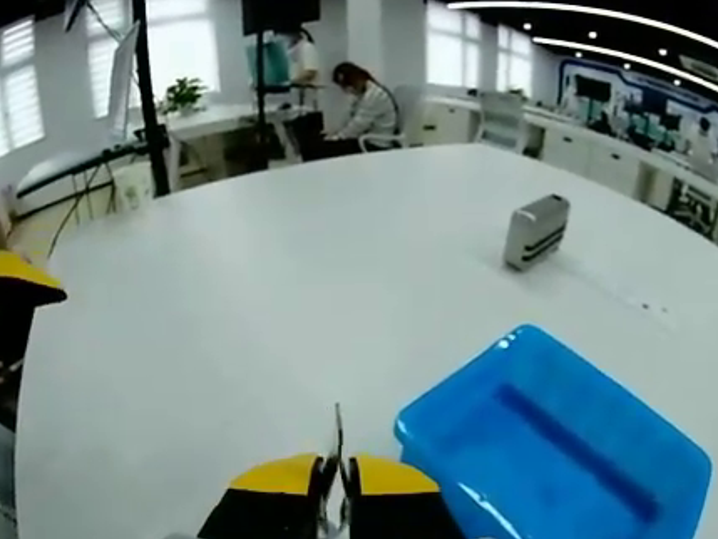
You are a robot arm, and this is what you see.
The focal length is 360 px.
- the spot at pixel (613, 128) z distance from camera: 13 ft
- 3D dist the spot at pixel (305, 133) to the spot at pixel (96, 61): 10 ft
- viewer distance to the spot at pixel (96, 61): 9 ft
